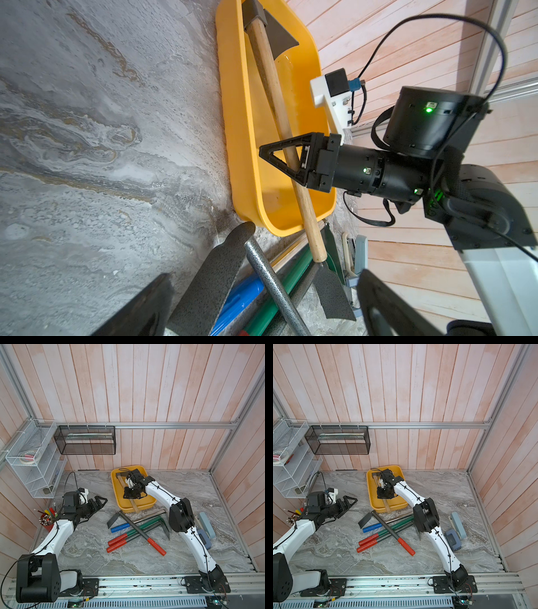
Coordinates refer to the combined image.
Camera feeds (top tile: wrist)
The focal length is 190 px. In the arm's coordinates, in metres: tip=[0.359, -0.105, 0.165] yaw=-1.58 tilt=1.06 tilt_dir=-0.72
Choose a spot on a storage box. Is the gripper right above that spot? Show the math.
Storage box: pixel (235, 116)
Spot straight below the gripper: (152, 251)
Gap right in the image ≈ 0.065 m
Gap up in the image ≈ 0.153 m
Image right, in the arm's axes = (cos(yaw), sin(yaw)) = (cos(-1.58), sin(-1.58)) = (-0.009, -1.000)
Image up, in the arm's axes = (-sin(yaw), cos(yaw)) = (1.000, -0.009)
Move = gap right × image right + gap up × image up = 0.065 × (-0.009, -1.000) + 0.153 × (1.000, -0.009) = (0.152, -0.066) m
New position = tip + move = (0.359, -0.105) + (0.152, -0.066) = (0.511, -0.171) m
Length of the move = √(0.152² + (-0.066)²) = 0.166 m
Lined up (within 0.02 m)? 0.166 ≥ 0.02, so no
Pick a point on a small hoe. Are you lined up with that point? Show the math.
Small hoe: pixel (269, 78)
Spot straight below the gripper: (152, 251)
Gap right in the image ≈ 0.092 m
Gap up in the image ≈ 0.206 m
Image right, in the arm's axes = (cos(yaw), sin(yaw)) = (cos(-1.58), sin(-1.58)) = (-0.009, -1.000)
Image up, in the arm's axes = (-sin(yaw), cos(yaw)) = (1.000, -0.009)
Move = gap right × image right + gap up × image up = 0.092 × (-0.009, -1.000) + 0.206 × (1.000, -0.009) = (0.205, -0.094) m
New position = tip + move = (0.359, -0.105) + (0.205, -0.094) = (0.564, -0.199) m
Length of the move = √(0.205² + (-0.094)²) = 0.226 m
Lined up (within 0.02 m)? 0.226 ≥ 0.02, so no
